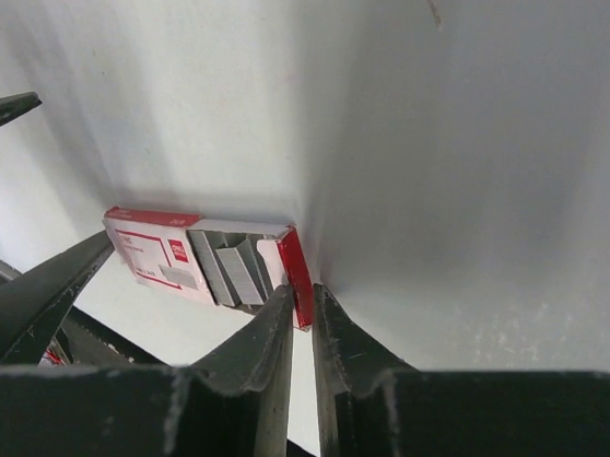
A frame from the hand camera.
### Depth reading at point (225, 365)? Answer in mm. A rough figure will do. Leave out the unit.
79

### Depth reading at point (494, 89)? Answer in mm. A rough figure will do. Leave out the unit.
86

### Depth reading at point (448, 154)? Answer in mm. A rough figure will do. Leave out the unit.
98

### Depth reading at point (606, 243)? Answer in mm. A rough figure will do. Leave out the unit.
86

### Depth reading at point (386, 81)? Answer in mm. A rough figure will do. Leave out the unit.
99

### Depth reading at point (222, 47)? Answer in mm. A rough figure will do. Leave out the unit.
125

